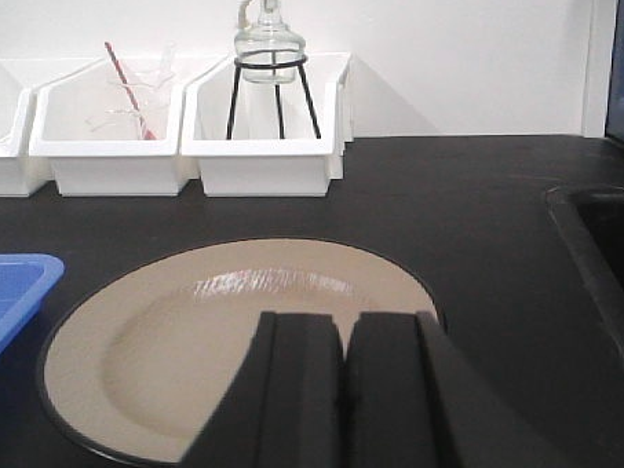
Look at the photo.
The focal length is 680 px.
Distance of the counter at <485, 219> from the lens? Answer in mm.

632 mm

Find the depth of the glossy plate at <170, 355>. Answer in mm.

416 mm

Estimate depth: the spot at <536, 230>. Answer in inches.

23.7 in

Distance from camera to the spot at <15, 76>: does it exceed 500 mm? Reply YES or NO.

YES

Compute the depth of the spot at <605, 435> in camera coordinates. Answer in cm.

36.9 cm

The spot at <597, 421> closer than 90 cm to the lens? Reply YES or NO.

YES

